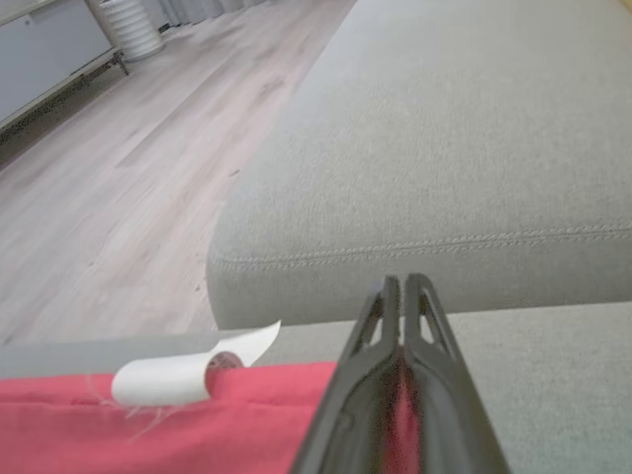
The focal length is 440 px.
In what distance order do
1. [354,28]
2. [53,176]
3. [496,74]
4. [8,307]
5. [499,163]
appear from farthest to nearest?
[53,176], [8,307], [354,28], [496,74], [499,163]

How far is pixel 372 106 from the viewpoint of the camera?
1.748 ft

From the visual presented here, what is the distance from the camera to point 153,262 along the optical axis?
45.15 inches

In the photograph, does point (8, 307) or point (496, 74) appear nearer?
point (496, 74)

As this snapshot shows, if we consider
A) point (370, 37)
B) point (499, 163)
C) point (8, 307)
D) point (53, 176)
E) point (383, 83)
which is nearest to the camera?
point (499, 163)

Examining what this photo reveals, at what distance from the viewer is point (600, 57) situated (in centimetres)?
46.5

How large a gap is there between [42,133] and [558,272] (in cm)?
261.4

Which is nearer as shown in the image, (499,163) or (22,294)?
(499,163)

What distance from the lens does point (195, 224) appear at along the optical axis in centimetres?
121.6

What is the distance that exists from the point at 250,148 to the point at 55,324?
72.3 cm

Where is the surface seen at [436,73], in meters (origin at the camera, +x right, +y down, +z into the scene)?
(0.150, -0.206, 0.537)

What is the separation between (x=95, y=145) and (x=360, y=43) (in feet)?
5.174

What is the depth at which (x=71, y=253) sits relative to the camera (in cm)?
132.1

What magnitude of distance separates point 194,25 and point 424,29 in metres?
3.319

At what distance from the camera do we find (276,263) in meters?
0.430

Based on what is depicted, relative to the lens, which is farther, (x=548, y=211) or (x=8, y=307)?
(x=8, y=307)

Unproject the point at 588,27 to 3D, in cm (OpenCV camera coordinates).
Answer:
(36.1, -28.4, 53.6)

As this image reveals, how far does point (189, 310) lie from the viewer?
0.956 metres

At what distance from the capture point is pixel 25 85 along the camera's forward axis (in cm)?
224.6

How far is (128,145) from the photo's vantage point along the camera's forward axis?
185.8cm

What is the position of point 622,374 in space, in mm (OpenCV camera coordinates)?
(155, 70, 196)

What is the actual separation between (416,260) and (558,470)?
8.62 inches

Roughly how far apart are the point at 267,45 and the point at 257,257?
2223mm
